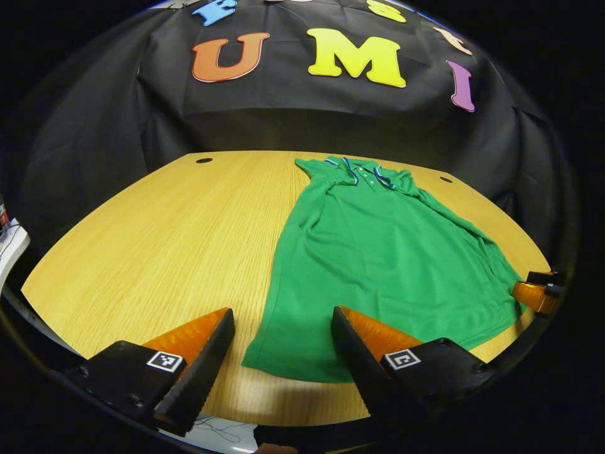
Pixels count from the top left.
camera depth of the wooden counter at pixel (167, 239) ... 223 millimeters
Euclidean distance the green shirt at pixel (380, 251) to the wooden counter at pixel (167, 239) ... 273 millimeters
distance from camera to the green shirt at pixel (380, 251) ... 229 millimeters
point (396, 139) → point (406, 268) length ... 627 millimeters
lens-to-point (387, 226) distance ... 272 millimeters
distance camera to point (197, 151) ... 642 millimeters
farther from camera (point (406, 268) vs point (379, 152)) ... point (379, 152)
point (355, 253) depth from viewpoint ... 225 millimeters
